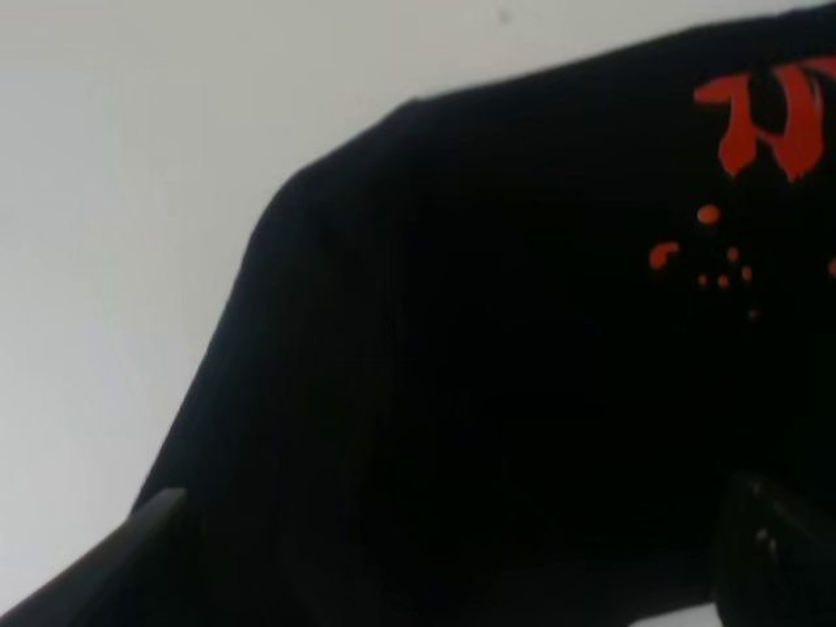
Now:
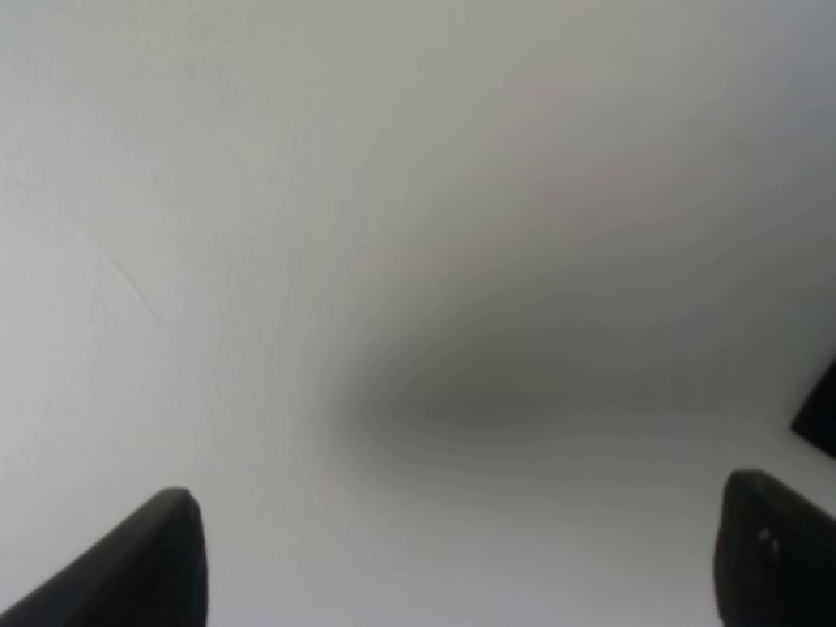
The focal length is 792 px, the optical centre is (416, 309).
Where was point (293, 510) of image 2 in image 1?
out of view
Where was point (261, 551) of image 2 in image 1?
out of view
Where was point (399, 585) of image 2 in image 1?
out of view
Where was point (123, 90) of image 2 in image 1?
out of view
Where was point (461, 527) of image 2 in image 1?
out of view
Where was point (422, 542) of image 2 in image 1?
out of view
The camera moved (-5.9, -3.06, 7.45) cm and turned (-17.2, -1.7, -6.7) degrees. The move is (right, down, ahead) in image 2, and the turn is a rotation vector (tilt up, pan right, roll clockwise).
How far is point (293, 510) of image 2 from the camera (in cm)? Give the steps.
Same point in image 1: out of view, so can't triangulate
Depth ≈ 17.1 cm
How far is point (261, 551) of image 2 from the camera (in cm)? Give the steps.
Same point in image 1: out of view, so can't triangulate
Depth ≈ 17.3 cm
